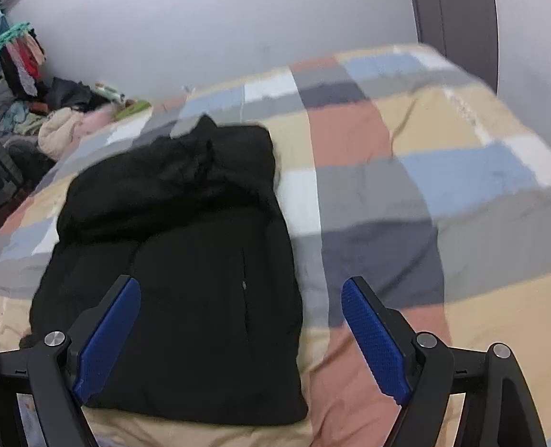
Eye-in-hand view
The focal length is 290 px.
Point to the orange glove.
Not visible
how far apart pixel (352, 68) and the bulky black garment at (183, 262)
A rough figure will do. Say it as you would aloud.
Eighty-three centimetres
